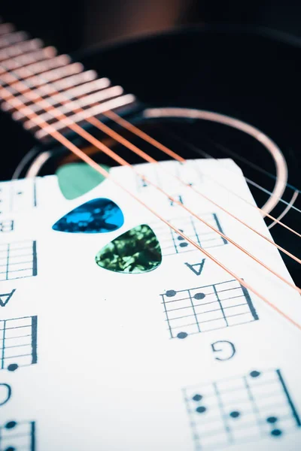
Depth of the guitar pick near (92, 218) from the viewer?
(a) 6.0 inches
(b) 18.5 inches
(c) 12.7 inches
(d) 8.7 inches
c
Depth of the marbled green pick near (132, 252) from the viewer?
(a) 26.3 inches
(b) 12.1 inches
b
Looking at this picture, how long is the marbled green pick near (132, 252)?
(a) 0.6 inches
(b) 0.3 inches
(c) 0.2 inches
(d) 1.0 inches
d
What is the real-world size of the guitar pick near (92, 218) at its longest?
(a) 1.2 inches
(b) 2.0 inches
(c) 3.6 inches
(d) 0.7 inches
a
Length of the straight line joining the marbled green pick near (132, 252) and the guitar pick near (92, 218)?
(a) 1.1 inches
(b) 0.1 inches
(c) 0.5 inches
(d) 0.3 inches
a
